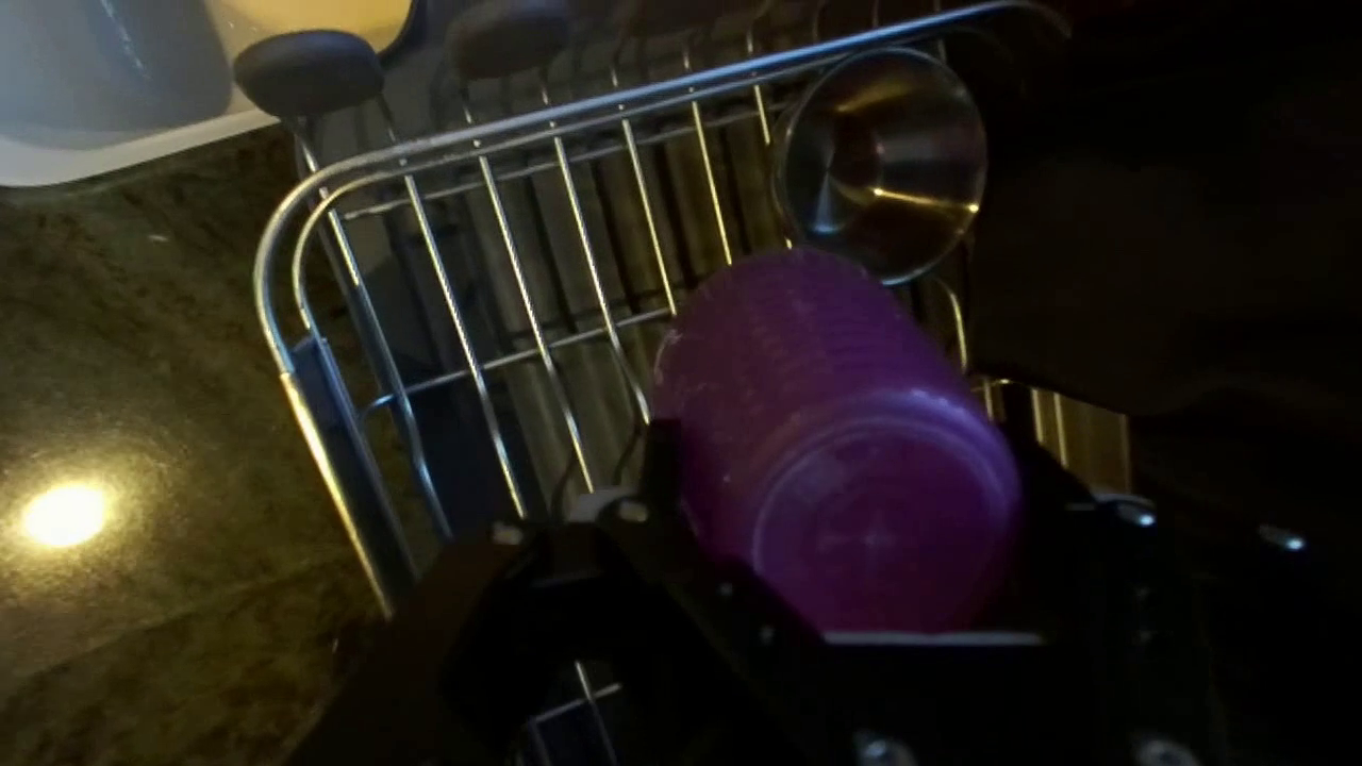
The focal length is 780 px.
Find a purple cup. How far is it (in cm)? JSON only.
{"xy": [853, 487], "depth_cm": 13.5}
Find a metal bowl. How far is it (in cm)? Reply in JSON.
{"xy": [881, 152], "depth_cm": 34.0}
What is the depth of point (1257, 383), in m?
0.263
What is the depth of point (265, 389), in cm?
36.1
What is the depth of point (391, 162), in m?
0.243
